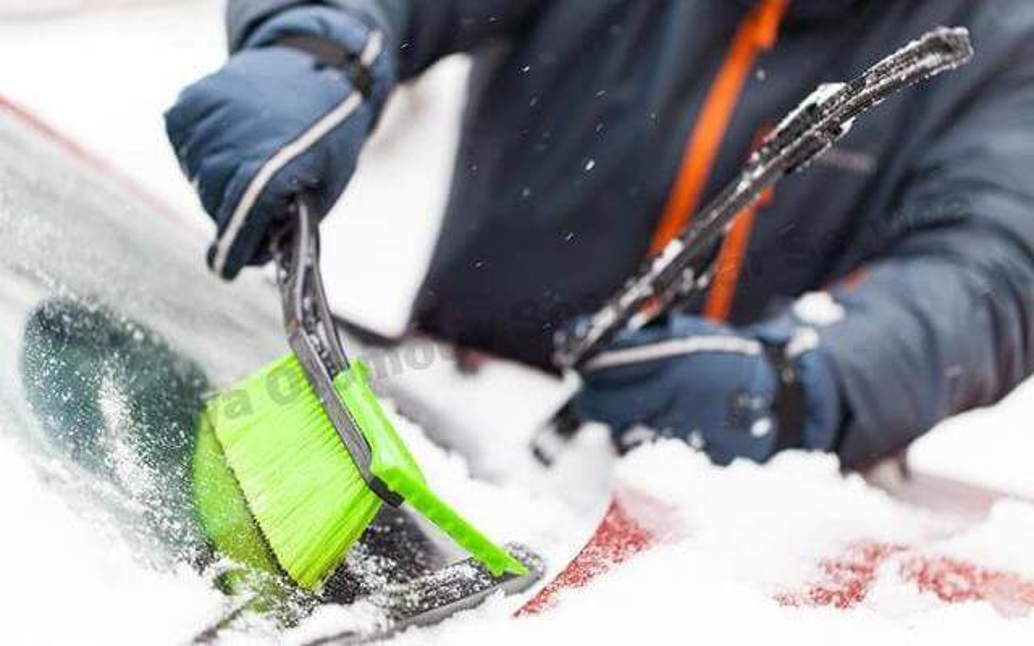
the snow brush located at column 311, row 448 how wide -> 0.12 m.
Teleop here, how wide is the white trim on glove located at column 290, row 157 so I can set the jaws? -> 0.01 m.
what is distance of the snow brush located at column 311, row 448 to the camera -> 1.16 m.
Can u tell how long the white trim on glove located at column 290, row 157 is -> 0.20 m.
